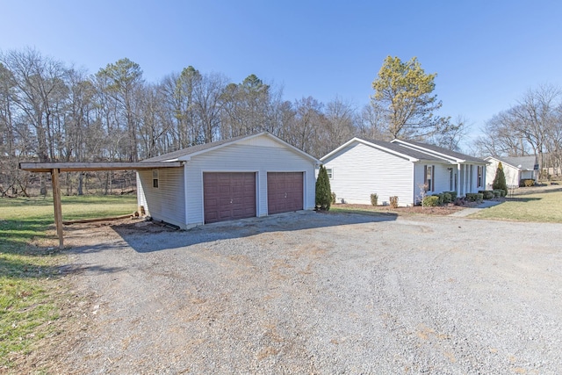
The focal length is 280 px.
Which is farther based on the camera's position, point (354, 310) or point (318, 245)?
point (318, 245)

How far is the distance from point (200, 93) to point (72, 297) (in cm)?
2978

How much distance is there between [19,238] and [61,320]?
7.11 m

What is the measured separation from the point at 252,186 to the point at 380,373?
9.83 m

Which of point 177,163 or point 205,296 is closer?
point 205,296

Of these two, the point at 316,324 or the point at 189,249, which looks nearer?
the point at 316,324

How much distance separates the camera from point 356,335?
3.15 meters

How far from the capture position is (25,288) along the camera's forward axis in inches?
184

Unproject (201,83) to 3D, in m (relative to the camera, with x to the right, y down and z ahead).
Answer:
(-8.88, -11.58, 30.78)

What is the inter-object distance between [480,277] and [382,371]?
3.58 m

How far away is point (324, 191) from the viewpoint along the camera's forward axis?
574 inches

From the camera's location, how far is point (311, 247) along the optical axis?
7297 millimetres

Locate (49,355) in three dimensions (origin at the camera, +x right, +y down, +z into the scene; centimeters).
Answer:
(-241, 175, 287)

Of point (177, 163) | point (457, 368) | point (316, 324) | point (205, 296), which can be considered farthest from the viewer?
point (177, 163)

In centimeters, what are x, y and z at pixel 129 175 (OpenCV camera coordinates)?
(-1695, -138, 3081)

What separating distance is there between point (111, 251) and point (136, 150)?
25.9m

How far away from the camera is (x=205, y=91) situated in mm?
31141

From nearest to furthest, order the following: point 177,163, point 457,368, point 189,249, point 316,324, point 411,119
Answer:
point 457,368 → point 316,324 → point 189,249 → point 177,163 → point 411,119

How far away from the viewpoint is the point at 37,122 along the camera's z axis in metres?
24.7

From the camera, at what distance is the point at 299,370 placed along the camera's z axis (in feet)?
8.47

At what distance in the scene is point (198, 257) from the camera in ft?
21.4

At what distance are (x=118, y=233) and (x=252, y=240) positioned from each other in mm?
5065

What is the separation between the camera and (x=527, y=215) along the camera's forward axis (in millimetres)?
12188
